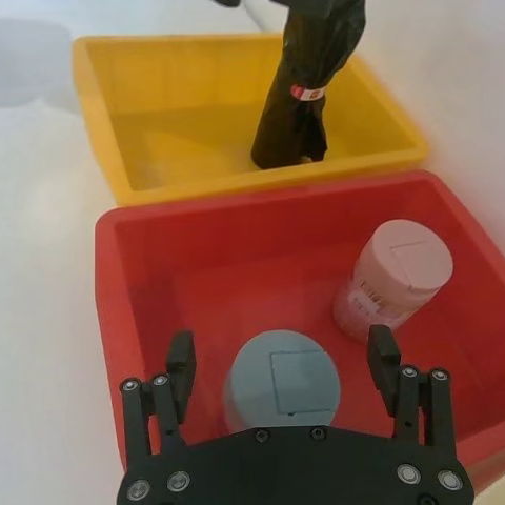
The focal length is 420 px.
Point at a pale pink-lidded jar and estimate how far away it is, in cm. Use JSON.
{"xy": [395, 276], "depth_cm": 22.5}
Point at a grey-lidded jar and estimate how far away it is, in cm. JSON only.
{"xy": [279, 383], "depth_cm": 17.7}
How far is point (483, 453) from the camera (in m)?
0.189
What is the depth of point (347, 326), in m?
0.278
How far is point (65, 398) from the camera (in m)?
0.238
